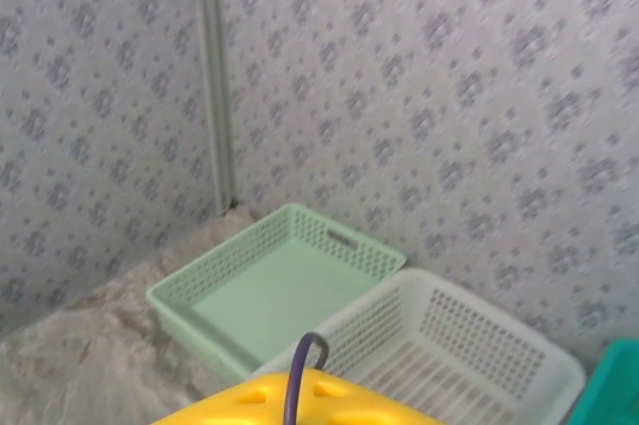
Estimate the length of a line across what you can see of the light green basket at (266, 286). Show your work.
Physical span ≈ 34.0 cm
Opposite edges: (182, 344), (347, 227)
Apparent span = √((347 − 182)² + (344 − 227)²) = 202 px
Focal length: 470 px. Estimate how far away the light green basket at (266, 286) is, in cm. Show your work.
Distance from the camera = focal length × physical span / apparent span = 470 × 34.0 / 202 = 79.1 cm
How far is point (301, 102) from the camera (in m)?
0.826
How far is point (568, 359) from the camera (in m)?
0.562
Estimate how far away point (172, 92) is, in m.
0.876
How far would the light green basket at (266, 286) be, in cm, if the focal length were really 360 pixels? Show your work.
Distance from the camera = focal length × physical span / apparent span = 360 × 34.0 / 202 = 60.6 cm
